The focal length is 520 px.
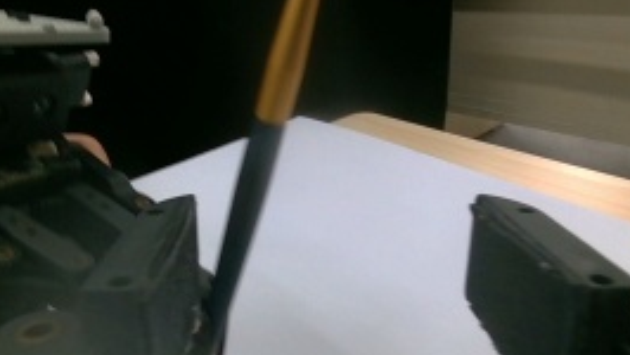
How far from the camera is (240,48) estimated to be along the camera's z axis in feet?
4.462

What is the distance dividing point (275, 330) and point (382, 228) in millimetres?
127

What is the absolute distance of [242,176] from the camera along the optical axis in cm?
11.6

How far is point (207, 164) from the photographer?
0.547m

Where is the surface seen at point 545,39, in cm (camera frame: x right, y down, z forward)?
(66.4, -39.9, 153.4)

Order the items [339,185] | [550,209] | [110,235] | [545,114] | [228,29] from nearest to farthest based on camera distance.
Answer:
[110,235]
[550,209]
[339,185]
[228,29]
[545,114]

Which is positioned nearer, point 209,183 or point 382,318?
point 382,318

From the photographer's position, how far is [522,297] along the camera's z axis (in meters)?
0.084

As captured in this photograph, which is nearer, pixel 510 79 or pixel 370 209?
pixel 370 209

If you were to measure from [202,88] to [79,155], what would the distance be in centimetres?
113.2

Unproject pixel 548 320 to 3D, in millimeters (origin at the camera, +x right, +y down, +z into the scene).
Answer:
(35, 21, 77)

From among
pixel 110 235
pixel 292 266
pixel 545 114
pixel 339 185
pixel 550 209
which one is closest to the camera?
pixel 110 235

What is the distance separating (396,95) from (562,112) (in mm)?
523

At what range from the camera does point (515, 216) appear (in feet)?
0.306

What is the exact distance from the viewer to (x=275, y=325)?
0.306m

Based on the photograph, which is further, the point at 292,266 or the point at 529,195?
the point at 529,195

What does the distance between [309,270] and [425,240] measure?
8.7 cm

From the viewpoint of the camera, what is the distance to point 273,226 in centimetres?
41.5

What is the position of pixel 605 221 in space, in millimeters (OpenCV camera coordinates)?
(203, 31, 368)

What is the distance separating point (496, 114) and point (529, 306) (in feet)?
5.843

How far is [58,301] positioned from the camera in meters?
0.149

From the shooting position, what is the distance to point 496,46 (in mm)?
1668
